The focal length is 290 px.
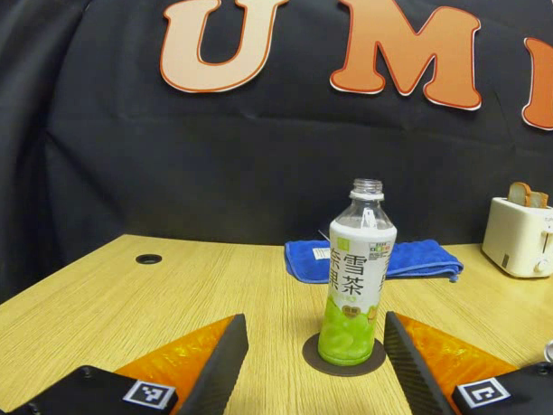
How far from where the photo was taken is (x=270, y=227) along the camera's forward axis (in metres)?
0.358

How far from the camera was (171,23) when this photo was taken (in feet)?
0.989

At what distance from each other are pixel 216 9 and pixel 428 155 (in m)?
0.361

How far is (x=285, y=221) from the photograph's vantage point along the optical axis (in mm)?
356

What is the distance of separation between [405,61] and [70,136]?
46.8 cm

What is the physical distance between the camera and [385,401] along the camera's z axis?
10.6 cm

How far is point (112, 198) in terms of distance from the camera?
13.76 inches

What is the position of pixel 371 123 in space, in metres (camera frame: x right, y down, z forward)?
(0.111, -0.113, 0.315)

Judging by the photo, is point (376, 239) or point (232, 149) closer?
point (376, 239)

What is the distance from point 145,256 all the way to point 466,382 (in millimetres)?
312

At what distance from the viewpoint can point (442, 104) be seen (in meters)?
0.297

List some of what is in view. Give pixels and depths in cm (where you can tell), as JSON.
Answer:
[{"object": "dark round coaster", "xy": [314, 354], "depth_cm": 15.1}, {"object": "water bottle", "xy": [359, 274]}]

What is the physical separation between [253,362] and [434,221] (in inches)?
12.48

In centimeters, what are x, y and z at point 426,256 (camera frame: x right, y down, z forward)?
(16.9, 6.5, 29.2)

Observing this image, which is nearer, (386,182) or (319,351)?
(319,351)

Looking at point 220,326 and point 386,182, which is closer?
point 220,326

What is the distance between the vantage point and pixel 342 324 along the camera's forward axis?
131mm

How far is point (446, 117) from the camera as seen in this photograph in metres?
0.306
